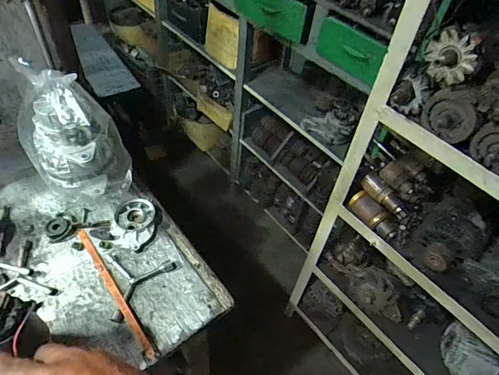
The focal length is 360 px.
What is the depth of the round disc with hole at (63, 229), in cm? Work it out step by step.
Edge pixels: (45, 228), (77, 228)
True size across the line of sight ≈ 6.4 cm
Size in pixels = 77 − 45 = 32 px
Depth = focal length × true size / size in pixels = 360 × 6.4 / 32 = 72.0 cm
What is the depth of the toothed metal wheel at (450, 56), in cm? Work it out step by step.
Edge pixels: (427, 74), (469, 35)
True size across the line of sight ≈ 9.7 cm
Size in pixels = √((469 − 427)² + (74 − 35)²) = 57 px
Depth = focal length × true size / size in pixels = 360 × 9.7 / 57 = 61.3 cm
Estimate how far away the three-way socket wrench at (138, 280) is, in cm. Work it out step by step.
Edge pixels: (108, 262), (175, 262)
True size across the line of sight ≈ 12.3 cm
Size in pixels = 175 − 108 = 67 px
Depth = focal length × true size / size in pixels = 360 × 12.3 / 67 = 66.1 cm
